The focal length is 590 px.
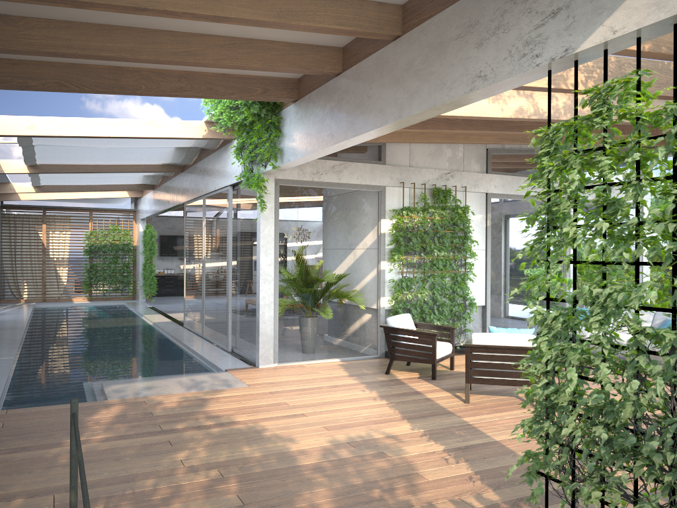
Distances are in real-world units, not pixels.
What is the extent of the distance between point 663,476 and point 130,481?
329 centimetres

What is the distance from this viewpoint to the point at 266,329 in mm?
8208

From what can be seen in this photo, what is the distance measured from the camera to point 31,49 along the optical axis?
470 centimetres

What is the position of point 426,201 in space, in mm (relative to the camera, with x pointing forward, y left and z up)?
(9174, -1371, 822)

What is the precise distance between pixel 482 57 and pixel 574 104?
83 cm

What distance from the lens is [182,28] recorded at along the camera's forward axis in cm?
515

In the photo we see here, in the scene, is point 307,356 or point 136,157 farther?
point 136,157

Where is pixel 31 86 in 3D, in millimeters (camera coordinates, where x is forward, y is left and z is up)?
(5741, 3007, 1635)

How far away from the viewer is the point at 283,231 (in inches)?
330

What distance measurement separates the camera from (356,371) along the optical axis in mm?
7971

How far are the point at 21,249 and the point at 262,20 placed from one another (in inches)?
688

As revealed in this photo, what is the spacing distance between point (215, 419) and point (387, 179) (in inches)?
190

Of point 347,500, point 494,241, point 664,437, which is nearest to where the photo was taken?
point 664,437

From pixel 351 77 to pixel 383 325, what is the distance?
11.3ft

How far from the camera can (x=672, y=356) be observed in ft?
9.18

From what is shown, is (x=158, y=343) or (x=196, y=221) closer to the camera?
(x=158, y=343)

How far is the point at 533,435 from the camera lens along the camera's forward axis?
11.6 feet

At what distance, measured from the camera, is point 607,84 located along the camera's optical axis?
10.0ft

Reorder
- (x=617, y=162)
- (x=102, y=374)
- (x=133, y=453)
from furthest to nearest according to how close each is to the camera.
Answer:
(x=102, y=374) > (x=133, y=453) > (x=617, y=162)

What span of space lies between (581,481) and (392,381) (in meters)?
4.07

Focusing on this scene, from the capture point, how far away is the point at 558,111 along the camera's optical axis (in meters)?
7.59

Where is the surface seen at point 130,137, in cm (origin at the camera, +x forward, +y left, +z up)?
(865, 307, 172)

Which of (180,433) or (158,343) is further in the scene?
(158,343)
